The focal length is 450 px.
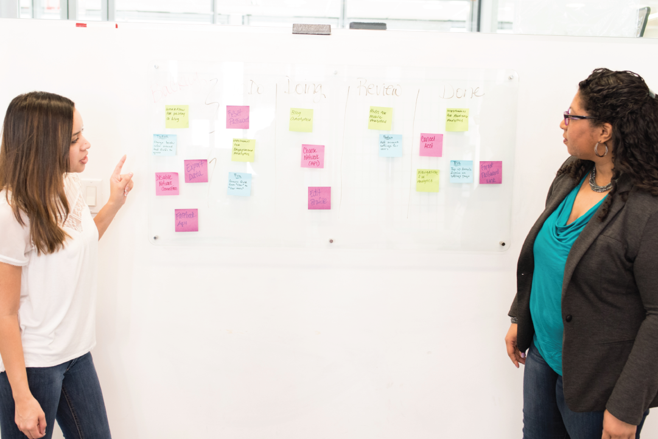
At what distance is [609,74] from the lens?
113 centimetres

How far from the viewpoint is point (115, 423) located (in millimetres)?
1645

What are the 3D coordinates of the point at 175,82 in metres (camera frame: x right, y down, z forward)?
(-0.53, -0.47, 1.54)

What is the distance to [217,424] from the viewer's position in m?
1.67

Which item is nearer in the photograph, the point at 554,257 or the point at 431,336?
the point at 554,257

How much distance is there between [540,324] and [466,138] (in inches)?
27.0

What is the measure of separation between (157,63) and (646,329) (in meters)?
1.59

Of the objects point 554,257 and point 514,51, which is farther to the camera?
point 514,51

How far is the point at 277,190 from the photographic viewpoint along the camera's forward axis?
1613 mm

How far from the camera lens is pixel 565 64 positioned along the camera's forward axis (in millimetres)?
1605

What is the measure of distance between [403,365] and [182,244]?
0.92m

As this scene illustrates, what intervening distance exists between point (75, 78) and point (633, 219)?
66.8 inches

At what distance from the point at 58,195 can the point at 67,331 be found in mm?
368

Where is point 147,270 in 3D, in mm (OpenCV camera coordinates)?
(-651, 183, 1611)

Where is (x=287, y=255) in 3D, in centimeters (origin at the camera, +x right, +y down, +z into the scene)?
(-15, 13, 164)

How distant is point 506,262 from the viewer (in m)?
1.67

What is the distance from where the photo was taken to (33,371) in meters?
1.18

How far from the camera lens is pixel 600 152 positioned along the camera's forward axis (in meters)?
1.15

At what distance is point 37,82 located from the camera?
4.97 feet

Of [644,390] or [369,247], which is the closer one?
[644,390]

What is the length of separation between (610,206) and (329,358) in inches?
40.7
